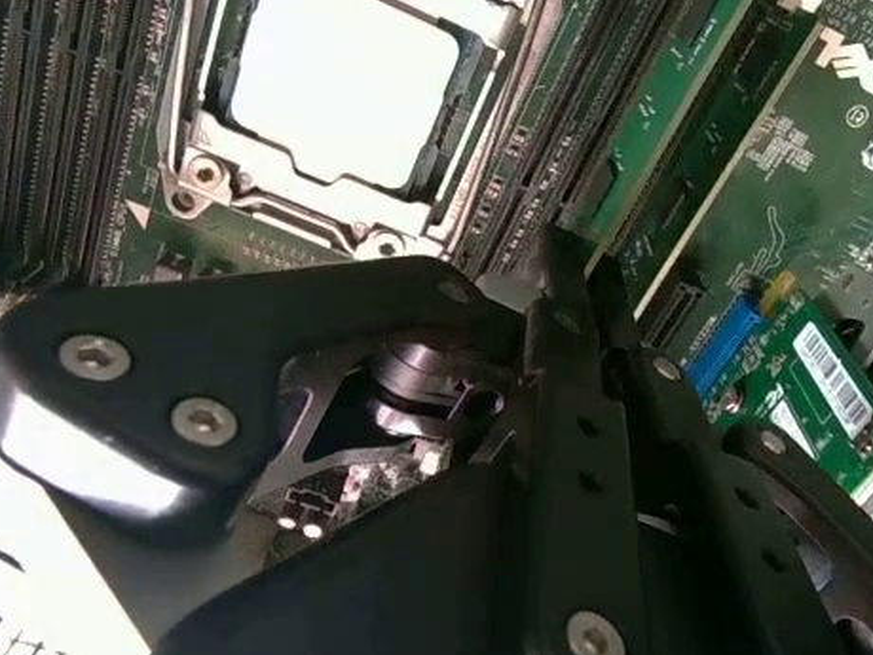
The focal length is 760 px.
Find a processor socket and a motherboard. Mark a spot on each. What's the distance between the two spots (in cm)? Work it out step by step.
Processor socket: pixel (378, 23), depth: about 15.9 cm
Motherboard: pixel (813, 90), depth: about 17.1 cm
Offset in the image plane: about 9.8 cm
Depth offset = 17.1 - 15.9 = 1.2 cm
Straight-line distance = sqrt(offset in the image plane^2 + depth offset^2) = sqrt(9.8^2 + 1.2^2) = 9.9 cm
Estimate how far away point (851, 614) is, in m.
0.102
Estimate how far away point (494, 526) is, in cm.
8.3
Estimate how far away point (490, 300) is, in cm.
12.7
